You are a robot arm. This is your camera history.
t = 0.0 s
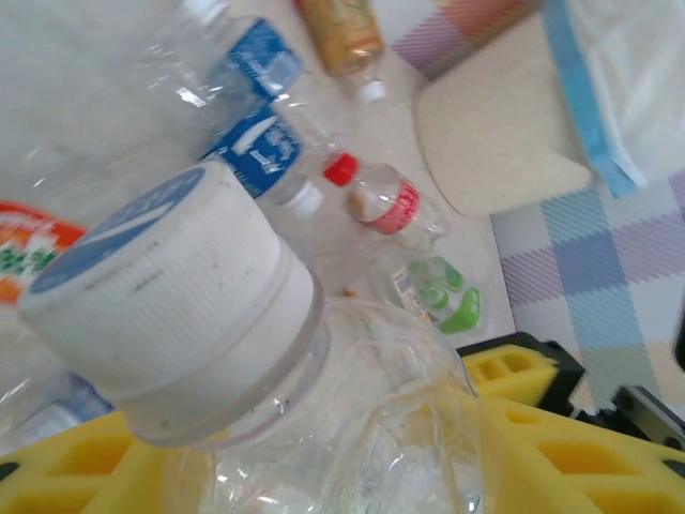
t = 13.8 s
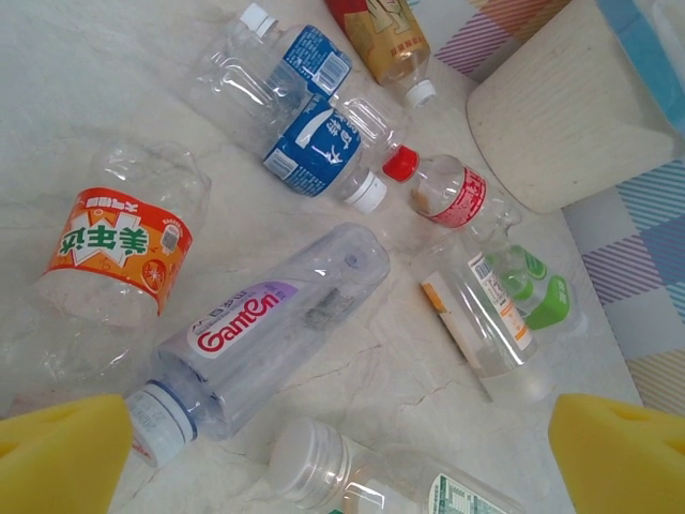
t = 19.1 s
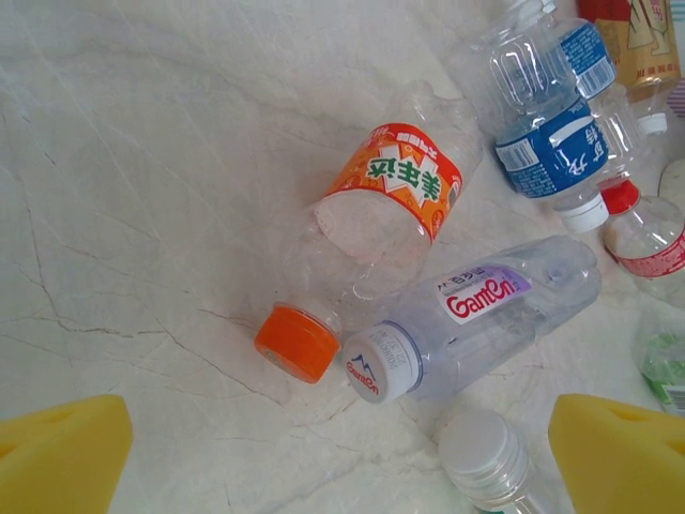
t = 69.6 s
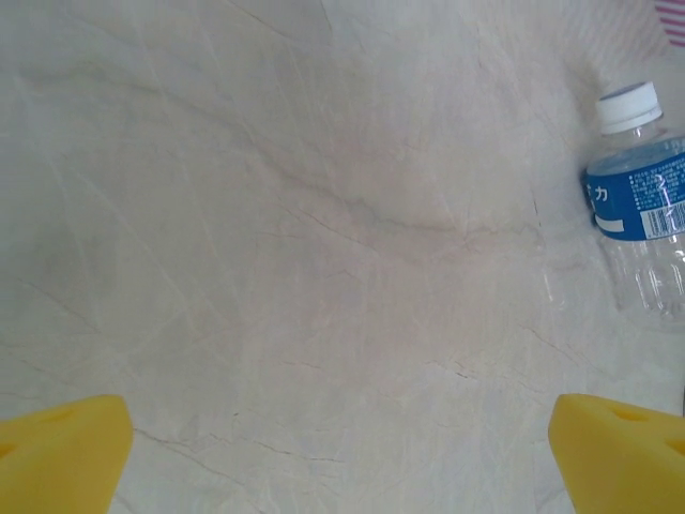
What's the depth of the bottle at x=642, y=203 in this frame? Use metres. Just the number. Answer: 0.256
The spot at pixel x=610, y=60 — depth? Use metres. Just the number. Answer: 0.314
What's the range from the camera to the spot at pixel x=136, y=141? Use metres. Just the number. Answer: 0.137
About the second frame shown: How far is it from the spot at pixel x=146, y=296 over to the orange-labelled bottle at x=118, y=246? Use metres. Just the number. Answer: 0.023
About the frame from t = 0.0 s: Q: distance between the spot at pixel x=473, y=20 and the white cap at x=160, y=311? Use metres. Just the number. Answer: 0.696
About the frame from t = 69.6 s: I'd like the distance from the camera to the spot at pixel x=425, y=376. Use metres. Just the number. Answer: 0.204
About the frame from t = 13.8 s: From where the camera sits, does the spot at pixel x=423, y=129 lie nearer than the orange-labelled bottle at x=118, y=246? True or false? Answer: false
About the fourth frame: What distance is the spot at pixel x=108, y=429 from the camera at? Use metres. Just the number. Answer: 0.085
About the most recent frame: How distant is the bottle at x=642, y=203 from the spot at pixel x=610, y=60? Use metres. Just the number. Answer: 0.131
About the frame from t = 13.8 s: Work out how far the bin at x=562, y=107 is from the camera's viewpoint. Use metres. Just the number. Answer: 0.493
